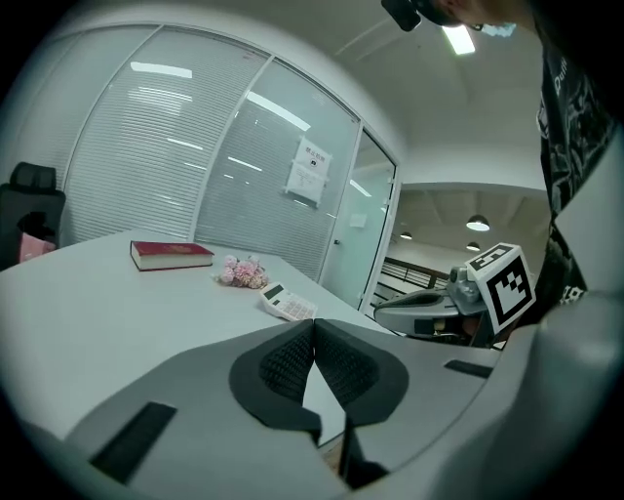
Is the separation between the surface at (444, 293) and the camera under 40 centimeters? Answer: Yes.
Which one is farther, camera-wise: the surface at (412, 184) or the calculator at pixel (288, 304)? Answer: The surface at (412, 184).
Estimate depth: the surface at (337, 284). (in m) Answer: 2.457 meters.
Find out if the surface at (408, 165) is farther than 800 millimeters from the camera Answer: Yes.
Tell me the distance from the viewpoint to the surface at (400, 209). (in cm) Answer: 356.2 centimeters.
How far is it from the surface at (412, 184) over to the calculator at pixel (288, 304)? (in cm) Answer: 262.5 centimeters.
